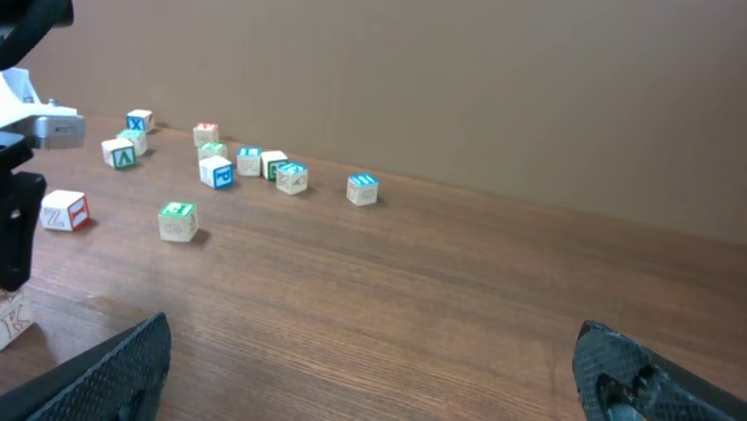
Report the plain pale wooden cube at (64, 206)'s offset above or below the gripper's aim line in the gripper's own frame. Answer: 120 mm down
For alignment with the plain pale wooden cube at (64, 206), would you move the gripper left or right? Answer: left
